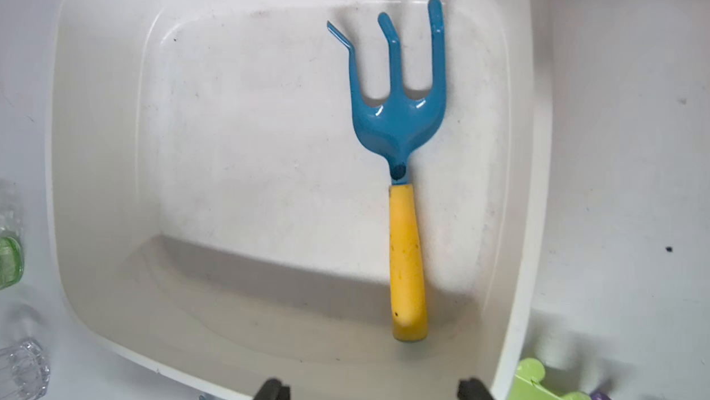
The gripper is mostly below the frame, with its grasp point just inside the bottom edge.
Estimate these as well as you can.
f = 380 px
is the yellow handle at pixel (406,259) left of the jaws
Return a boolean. false
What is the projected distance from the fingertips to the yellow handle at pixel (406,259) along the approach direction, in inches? around 5.9 inches
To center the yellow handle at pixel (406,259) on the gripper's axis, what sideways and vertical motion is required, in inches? right: 1.0 inches, down: 2.9 inches
